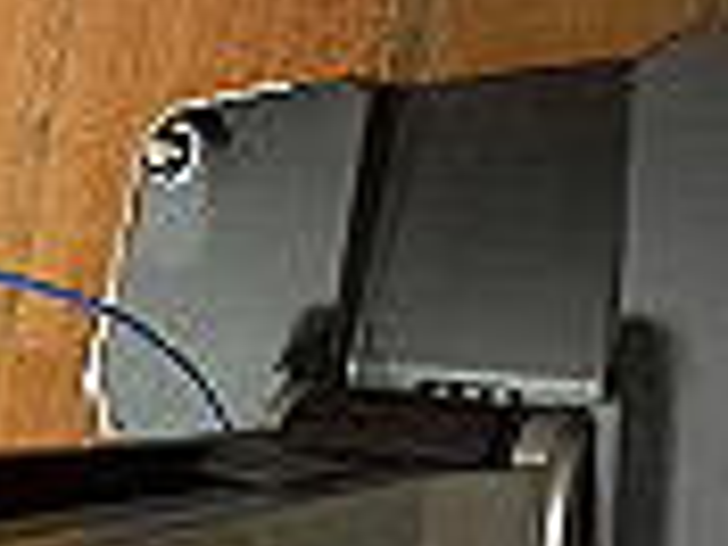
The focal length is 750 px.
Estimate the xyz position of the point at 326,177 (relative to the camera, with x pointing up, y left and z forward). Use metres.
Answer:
(0.069, 0.027, 0.548)

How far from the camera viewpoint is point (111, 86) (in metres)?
1.108

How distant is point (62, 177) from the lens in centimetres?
114.2

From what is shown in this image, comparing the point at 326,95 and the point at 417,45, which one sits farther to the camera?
the point at 417,45

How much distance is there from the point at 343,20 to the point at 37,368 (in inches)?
26.69

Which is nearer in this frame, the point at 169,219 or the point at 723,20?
the point at 169,219

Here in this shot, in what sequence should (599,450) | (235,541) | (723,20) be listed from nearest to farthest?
(235,541)
(599,450)
(723,20)

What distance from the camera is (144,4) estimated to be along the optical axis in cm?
109.3

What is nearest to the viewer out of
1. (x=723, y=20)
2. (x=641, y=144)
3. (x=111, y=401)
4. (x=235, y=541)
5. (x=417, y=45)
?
(x=235, y=541)

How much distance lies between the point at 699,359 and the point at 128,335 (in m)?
0.419

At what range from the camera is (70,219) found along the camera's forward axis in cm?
112.3

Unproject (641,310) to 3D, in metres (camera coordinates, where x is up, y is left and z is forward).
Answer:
(-0.021, -0.153, 0.410)

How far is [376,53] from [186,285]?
0.424 metres

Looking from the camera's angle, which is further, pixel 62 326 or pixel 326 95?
pixel 62 326

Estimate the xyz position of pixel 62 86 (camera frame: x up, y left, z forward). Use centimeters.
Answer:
(28.7, 46.4, 116.6)

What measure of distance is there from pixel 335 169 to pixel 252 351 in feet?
0.475

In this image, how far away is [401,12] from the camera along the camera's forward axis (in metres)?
0.868

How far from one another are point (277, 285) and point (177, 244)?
10.9 centimetres

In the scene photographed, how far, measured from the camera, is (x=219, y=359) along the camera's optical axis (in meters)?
0.550

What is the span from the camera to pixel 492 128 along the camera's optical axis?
0.546m

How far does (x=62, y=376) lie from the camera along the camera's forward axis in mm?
1093

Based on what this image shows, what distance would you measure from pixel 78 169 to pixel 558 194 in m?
0.847

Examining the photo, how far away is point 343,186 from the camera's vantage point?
539 mm
